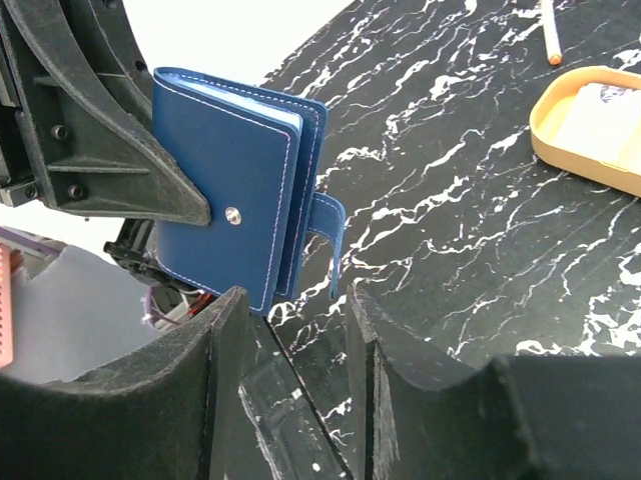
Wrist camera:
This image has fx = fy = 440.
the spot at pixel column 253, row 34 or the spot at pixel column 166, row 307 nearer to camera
The spot at pixel column 166, row 307.
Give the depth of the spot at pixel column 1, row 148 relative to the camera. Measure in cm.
19.3 centimetres.
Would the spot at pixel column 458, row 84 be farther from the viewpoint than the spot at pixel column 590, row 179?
Yes.
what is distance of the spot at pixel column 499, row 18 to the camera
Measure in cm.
56.8 centimetres.
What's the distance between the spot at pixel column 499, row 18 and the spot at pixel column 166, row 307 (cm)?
59.1 centimetres.
